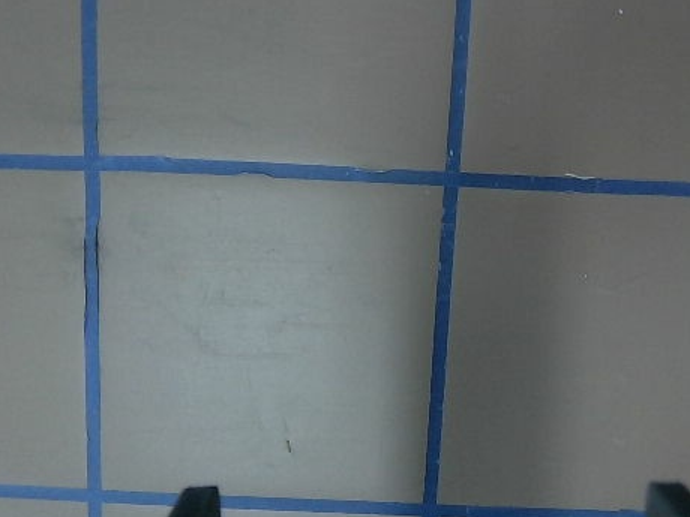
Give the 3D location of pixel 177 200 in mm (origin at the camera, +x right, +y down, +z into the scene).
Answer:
(-112, -39, 472)

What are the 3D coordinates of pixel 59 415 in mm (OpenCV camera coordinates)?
(-201, 111, 500)

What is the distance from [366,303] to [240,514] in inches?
7.12

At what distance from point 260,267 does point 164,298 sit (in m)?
0.070

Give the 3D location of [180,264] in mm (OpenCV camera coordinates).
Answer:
(-112, 4, 479)

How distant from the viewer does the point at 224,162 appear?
46.6cm

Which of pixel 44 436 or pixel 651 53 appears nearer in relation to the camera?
pixel 651 53

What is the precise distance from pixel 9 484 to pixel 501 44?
1.512 ft

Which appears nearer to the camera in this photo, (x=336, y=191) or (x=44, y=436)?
(x=336, y=191)

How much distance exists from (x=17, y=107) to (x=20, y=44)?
4.1 cm

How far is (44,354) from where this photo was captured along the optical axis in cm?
49.3

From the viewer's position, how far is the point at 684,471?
490mm

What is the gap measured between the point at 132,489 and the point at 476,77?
37.6 centimetres

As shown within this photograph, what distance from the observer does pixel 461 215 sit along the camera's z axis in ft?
1.529

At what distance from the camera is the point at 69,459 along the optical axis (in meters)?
0.505

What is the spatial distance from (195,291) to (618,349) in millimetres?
296

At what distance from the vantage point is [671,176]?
456mm

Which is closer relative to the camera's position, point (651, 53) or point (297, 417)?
point (651, 53)

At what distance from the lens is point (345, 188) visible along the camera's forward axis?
466mm

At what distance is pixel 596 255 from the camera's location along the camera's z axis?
467mm

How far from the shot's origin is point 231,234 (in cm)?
47.4
